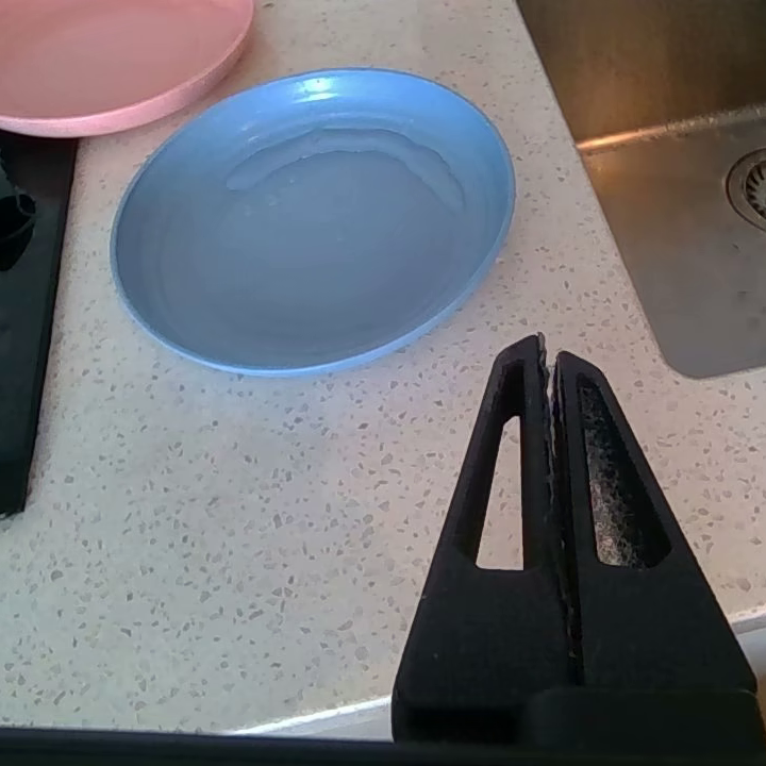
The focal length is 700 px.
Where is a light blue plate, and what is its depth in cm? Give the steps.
Pixel: (315, 219)
Opposite edges: (113, 269), (513, 177)
Apparent size = sqrt((513 - 113)**2 + (269 - 177)**2) = 410 px
Real size ~ 19.9 cm
Distance = focal length * real size / apparent size = 700 * 19.9 / 410 = 34.0 cm
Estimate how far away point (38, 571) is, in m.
0.29
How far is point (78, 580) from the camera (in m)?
0.28
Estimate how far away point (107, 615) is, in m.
0.28
